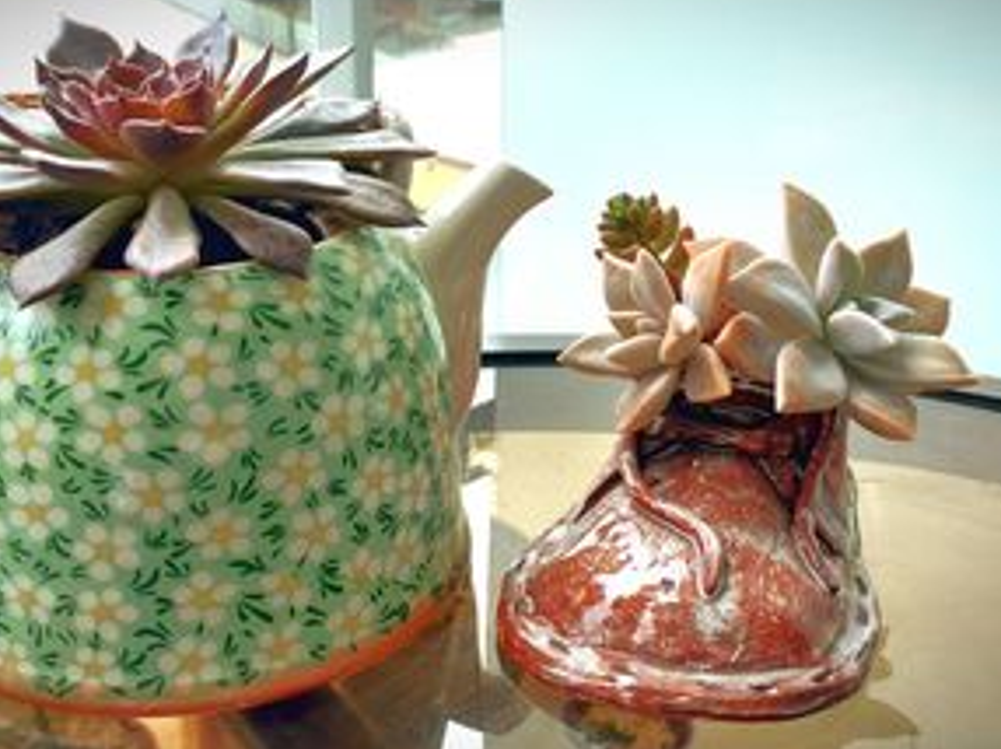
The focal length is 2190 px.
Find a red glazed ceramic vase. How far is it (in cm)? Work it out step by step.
Location: (705, 572)
Edges: (502, 656), (852, 509)
Apparent size = √((852 − 502)² + (656 − 509)²) = 380 px
Physical size ≈ 10.3 cm
Distance = focal length × physical size / apparent size = 2190 × 10.3 / 380 = 59.4 cm
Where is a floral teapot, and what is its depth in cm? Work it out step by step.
Location: (176, 372)
Edges: (141, 50), (211, 701)
Apparent size = √((211 − 141)² + (701 − 50)²) = 655 px
Physical size ≈ 17.0 cm
Distance = focal length × physical size / apparent size = 2190 × 17.0 / 655 = 56.8 cm
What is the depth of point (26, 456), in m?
0.558
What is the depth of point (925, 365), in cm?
57.5
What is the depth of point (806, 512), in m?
0.598
